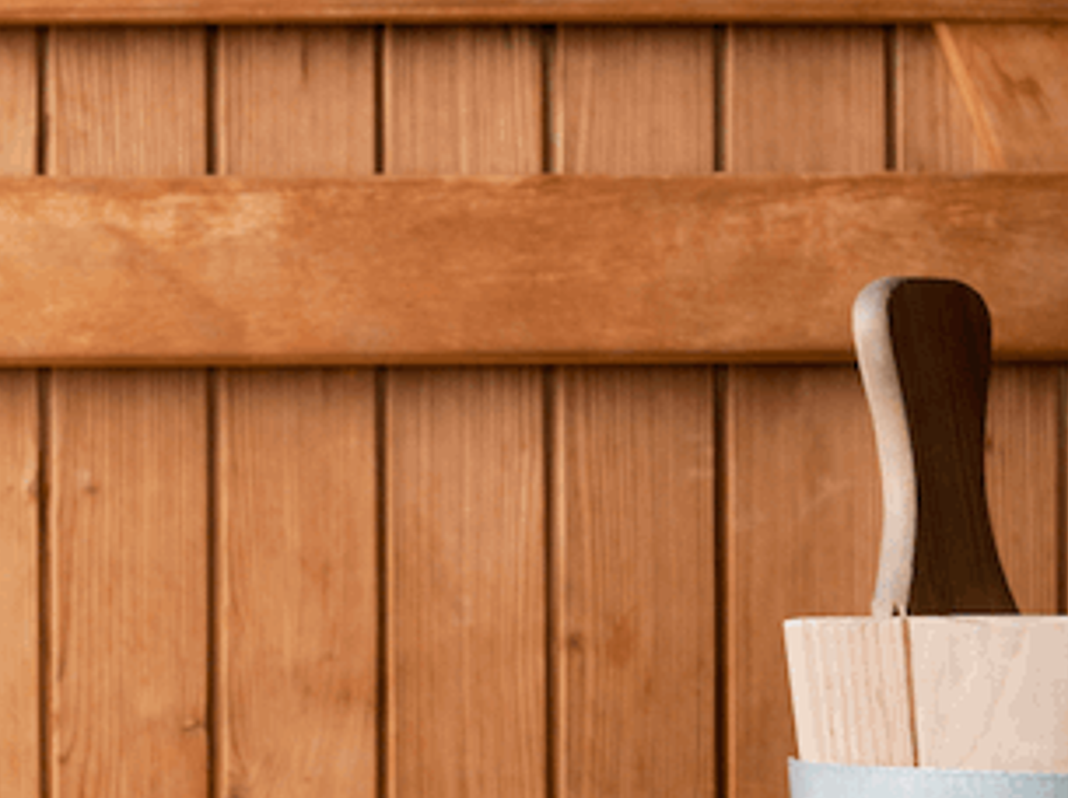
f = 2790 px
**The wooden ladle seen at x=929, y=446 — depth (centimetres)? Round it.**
82 centimetres.

